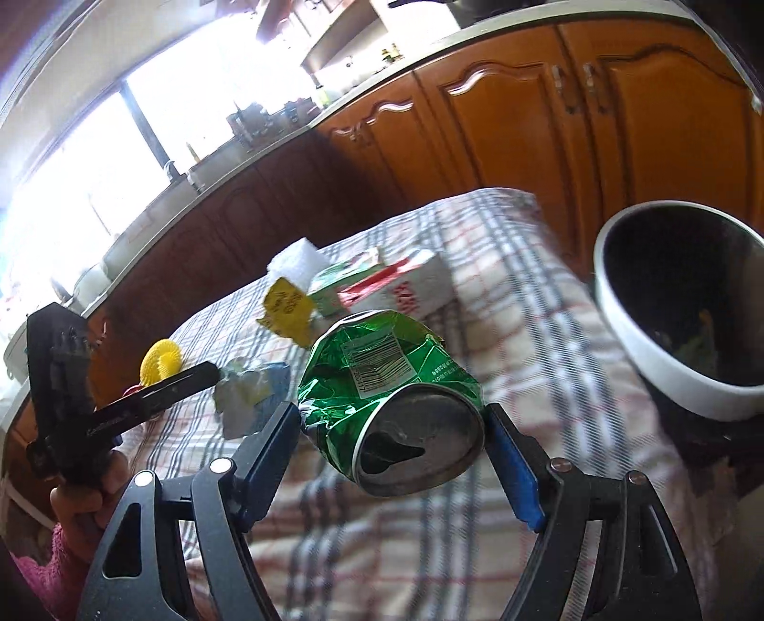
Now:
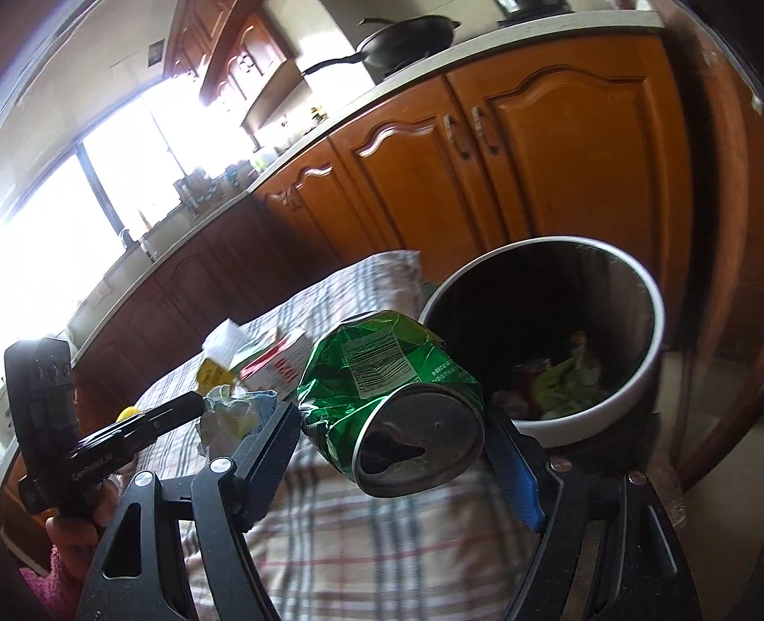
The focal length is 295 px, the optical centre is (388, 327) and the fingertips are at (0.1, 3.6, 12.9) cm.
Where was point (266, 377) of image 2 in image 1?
[380, 301]
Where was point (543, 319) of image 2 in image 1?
[676, 288]
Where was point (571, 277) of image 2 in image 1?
[709, 250]
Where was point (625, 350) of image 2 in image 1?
[755, 340]
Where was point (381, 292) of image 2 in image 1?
[518, 223]
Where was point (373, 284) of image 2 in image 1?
[503, 214]
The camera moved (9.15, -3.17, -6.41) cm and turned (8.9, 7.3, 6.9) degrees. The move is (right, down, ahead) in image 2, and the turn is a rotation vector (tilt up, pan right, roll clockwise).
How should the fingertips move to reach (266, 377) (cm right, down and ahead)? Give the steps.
Same point in image 1: (380, 301)
Lens distortion: too large to triangulate
Depth by eye ≈ 28.2 cm
Right of the camera ≈ -12.5 cm
Down from the camera ≈ 5.1 cm
From the fingertips = (right, down, depth) - fingertips = (-12.5, 5.1, 28.2) - (0.1, 3.6, 12.9) = (-12.6, 1.5, 15.3) cm
Is that point where the fingertips would close? no
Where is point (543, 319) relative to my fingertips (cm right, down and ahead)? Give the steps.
Same point in image 1: (676, 288)
Lens distortion: too large to triangulate
Depth by eye ≈ 29.6 cm
Right of the camera ≈ 17.3 cm
Down from the camera ≈ -0.9 cm
From the fingertips = (right, down, depth) - fingertips = (17.3, -0.9, 29.6) - (0.1, 3.6, 12.9) = (17.2, -4.5, 16.7) cm
Is that point where the fingertips would close? no
